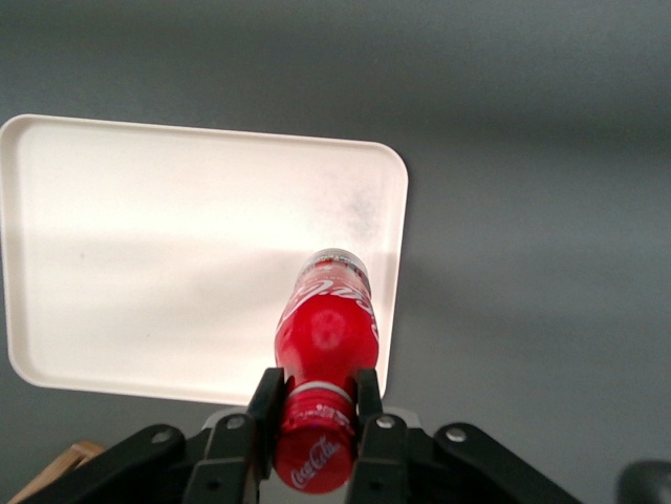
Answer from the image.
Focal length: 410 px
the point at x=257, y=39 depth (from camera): 35.5 cm
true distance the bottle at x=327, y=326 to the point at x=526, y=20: 33.7 cm
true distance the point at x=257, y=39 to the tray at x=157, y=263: 22.7 cm
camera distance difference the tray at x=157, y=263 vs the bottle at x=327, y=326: 21.7 cm
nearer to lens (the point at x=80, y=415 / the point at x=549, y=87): the point at x=549, y=87
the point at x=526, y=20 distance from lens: 34.9 cm
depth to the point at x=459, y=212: 37.9 cm
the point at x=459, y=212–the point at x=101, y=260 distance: 34.9 cm
